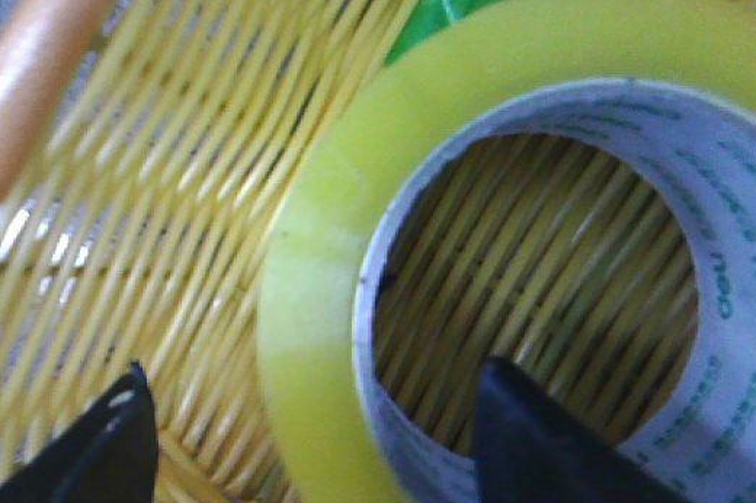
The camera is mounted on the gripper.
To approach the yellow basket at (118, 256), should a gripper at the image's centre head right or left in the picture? left
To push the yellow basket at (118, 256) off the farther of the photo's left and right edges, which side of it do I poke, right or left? left
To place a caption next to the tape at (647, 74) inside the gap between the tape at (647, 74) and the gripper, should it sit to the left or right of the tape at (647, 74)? left
